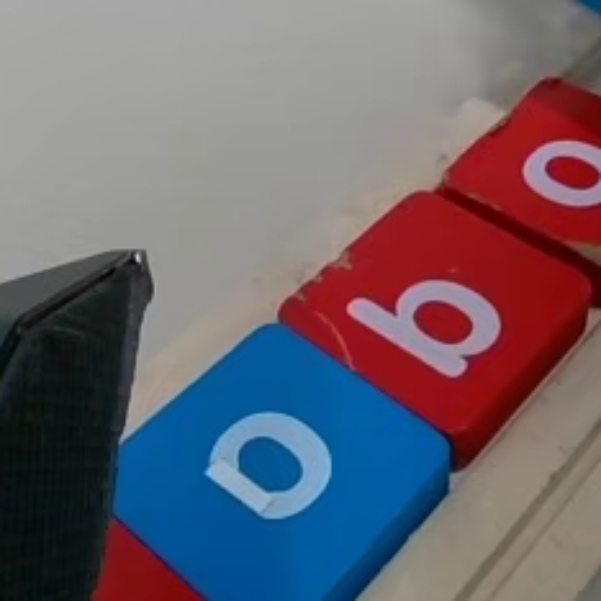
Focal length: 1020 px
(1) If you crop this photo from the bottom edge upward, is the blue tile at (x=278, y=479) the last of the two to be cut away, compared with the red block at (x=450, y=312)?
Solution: No
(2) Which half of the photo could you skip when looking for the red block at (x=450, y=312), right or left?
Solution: Left
